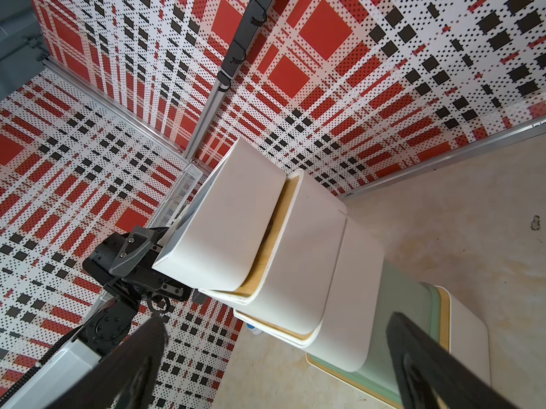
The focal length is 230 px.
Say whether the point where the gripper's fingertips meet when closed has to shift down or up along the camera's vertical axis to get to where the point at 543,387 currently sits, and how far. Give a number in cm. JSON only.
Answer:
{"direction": "down", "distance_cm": 12.7}

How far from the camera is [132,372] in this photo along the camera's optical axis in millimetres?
79

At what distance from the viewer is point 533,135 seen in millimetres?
373

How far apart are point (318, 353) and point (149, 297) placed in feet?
1.035

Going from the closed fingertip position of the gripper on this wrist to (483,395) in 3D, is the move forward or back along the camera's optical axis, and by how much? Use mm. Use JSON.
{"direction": "back", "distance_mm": 35}

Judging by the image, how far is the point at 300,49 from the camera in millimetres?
442

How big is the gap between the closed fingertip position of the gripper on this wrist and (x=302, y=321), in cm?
9.5

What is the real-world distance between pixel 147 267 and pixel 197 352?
1.893 feet

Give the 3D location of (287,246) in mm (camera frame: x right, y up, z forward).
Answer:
(12, -31, 182)

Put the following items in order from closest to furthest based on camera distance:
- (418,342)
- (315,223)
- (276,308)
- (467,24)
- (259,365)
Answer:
1. (418,342)
2. (276,308)
3. (315,223)
4. (467,24)
5. (259,365)

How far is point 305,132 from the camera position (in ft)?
1.998

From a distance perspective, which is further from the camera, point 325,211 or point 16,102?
point 16,102

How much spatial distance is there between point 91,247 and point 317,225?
2.496 feet

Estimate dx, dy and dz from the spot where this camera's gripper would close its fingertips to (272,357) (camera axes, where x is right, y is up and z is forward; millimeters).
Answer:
(-2, -317, 499)

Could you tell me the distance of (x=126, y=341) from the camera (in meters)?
0.078

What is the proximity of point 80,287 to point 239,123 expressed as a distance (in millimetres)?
629

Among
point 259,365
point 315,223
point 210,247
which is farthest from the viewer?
point 259,365

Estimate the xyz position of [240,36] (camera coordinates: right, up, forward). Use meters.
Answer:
(-0.059, 0.287, 0.416)

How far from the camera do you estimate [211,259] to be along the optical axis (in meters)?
0.152

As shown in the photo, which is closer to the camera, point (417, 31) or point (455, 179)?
point (417, 31)

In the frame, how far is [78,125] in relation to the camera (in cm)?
73.2

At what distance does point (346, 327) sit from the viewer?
0.196m

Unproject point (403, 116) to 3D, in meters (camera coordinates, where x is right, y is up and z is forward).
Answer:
(0.279, 0.176, 0.492)

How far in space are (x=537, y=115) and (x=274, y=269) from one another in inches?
20.81

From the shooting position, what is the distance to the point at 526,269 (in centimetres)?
29.6

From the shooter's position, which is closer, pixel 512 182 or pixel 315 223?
pixel 315 223

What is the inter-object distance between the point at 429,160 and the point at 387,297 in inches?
16.32
